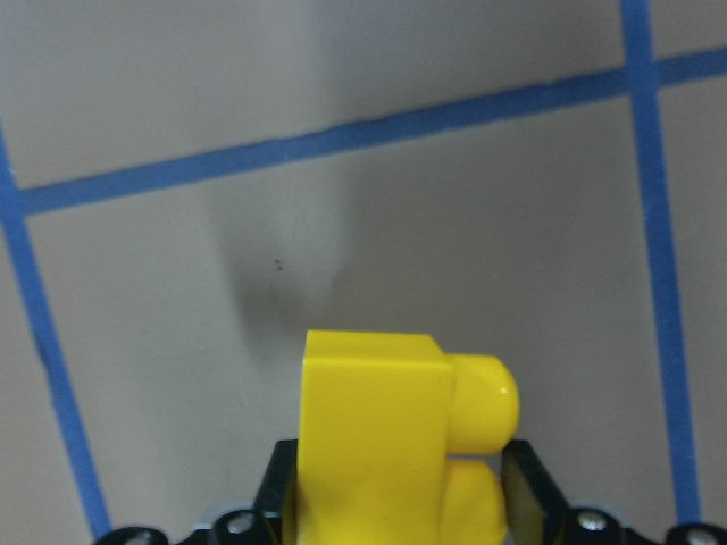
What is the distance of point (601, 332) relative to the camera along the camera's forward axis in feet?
0.672

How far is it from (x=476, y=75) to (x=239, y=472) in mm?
182

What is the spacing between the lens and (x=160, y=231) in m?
0.205

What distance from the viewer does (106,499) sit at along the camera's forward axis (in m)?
0.220

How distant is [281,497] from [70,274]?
0.457 feet

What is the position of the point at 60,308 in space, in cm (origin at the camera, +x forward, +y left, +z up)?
(21.0, 12.2, -1.3)

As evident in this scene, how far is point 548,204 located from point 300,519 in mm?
139

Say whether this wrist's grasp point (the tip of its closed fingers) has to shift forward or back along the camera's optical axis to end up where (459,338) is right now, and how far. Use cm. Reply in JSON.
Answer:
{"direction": "forward", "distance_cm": 4.7}

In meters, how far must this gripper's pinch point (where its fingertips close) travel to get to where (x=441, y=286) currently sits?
0.071

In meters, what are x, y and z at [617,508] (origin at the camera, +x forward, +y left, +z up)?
(0.214, -0.102, -0.095)

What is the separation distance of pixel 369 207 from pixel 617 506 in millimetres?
158

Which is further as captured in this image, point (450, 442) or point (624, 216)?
point (624, 216)

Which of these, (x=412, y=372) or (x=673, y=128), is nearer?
(x=412, y=372)

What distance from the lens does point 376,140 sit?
0.649 feet

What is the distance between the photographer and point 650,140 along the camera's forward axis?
19.5 centimetres

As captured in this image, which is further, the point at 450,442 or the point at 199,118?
the point at 199,118

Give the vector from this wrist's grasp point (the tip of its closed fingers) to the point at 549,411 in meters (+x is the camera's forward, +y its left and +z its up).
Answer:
(0.049, -0.060, 0.003)

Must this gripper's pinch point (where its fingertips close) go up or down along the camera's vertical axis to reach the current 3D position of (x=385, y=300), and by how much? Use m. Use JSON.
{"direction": "up", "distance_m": 0.047}

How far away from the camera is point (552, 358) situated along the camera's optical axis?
20.7 cm

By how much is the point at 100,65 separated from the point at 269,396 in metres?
0.142

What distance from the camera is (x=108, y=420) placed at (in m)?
0.215

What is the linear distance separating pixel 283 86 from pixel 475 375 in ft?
0.417

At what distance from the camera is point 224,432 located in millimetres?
215

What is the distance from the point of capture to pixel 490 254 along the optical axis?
0.663ft

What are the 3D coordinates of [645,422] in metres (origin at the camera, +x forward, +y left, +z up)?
(0.209, -0.111, -0.059)
